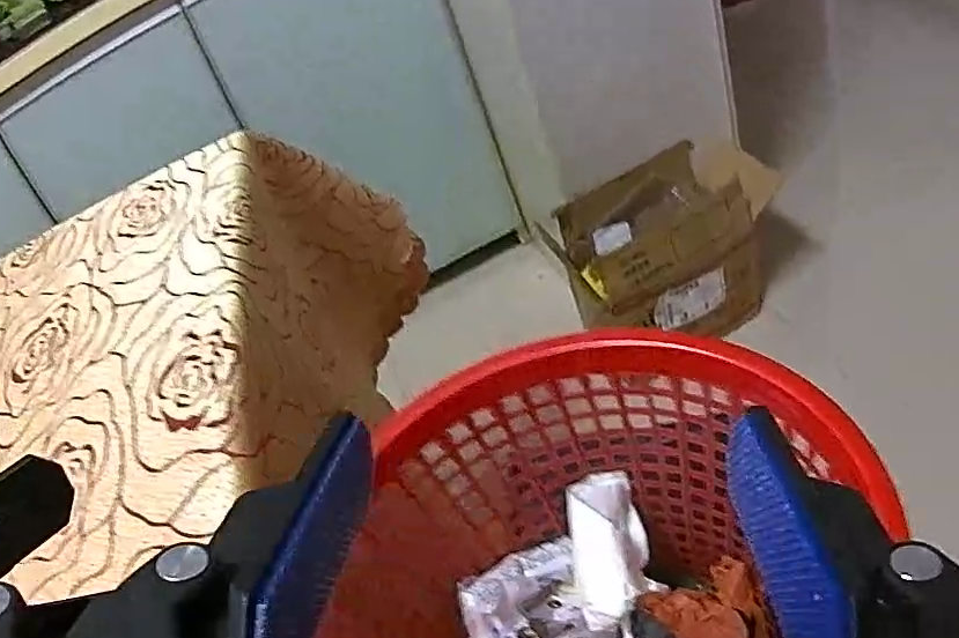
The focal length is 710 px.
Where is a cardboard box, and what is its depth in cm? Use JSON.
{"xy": [681, 213], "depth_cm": 102.1}
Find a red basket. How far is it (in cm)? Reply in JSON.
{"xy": [476, 462], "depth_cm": 28.8}
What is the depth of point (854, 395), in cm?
96.0
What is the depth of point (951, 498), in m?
0.793
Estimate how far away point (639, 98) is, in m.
1.022
